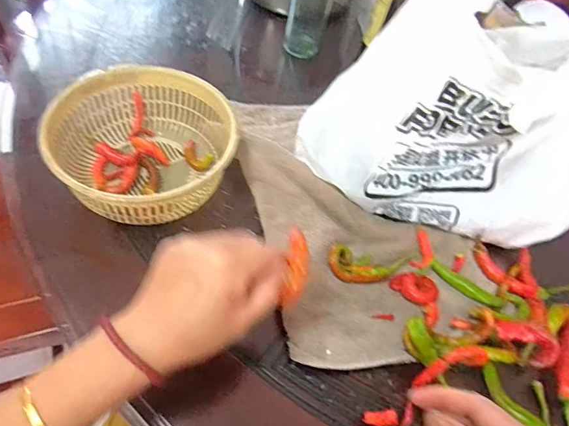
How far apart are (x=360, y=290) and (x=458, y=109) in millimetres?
182

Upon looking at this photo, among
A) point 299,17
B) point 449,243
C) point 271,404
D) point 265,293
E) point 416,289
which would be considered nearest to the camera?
point 265,293

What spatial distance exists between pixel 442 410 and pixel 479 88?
256 millimetres

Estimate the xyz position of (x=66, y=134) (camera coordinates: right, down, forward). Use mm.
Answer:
(-243, -88, 424)

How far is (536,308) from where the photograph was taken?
1.367 ft

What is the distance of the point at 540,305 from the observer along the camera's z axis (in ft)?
1.370

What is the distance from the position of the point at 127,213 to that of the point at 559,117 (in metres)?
0.416

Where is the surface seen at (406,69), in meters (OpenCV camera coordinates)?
(0.104, -0.127, 0.392)

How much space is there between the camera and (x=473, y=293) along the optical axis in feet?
1.365

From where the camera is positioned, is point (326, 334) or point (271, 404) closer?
point (326, 334)

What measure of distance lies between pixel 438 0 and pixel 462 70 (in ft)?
0.207

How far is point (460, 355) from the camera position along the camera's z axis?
34.4 centimetres

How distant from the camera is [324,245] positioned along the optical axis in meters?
0.401

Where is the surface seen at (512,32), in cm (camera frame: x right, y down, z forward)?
(19.3, -15.6, 40.0)

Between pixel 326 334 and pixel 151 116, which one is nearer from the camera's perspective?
pixel 326 334

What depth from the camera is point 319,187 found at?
1.480 feet

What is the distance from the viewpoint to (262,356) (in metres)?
0.364

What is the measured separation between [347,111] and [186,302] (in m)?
0.276

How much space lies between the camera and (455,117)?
39.5 cm

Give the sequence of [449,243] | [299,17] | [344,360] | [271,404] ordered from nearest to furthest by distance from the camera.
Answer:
[344,360]
[449,243]
[271,404]
[299,17]

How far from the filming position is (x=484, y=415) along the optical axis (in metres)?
0.270

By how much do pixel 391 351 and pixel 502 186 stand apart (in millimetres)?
200

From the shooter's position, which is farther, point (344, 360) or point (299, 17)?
point (299, 17)
